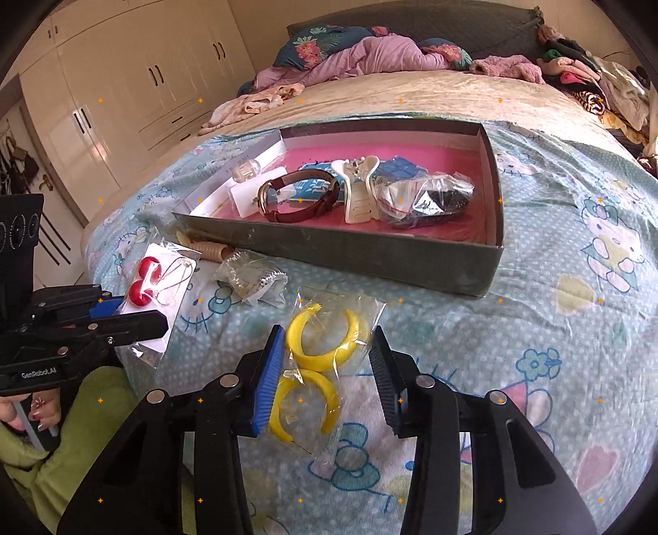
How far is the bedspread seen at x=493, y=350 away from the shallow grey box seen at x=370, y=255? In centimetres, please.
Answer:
Approx. 9.1 cm
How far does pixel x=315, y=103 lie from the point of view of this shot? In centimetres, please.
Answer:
Approx. 65.7 cm
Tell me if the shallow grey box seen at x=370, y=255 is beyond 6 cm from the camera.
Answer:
Yes
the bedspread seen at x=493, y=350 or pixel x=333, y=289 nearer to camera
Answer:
The bedspread seen at x=493, y=350
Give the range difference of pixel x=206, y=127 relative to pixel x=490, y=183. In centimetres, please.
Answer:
Approx. 85.5 cm
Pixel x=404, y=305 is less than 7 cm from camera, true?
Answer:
No
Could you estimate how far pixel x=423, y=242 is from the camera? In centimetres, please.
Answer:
Approx. 12.0 cm
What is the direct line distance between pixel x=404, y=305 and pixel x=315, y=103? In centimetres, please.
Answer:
Approx. 74.2 cm
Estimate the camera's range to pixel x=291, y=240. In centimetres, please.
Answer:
Approx. 17.0 cm
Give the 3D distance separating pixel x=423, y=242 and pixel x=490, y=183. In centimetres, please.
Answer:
Approx. 11.0 cm
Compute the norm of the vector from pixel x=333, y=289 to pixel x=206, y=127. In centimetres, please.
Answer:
Approx. 128.1 cm
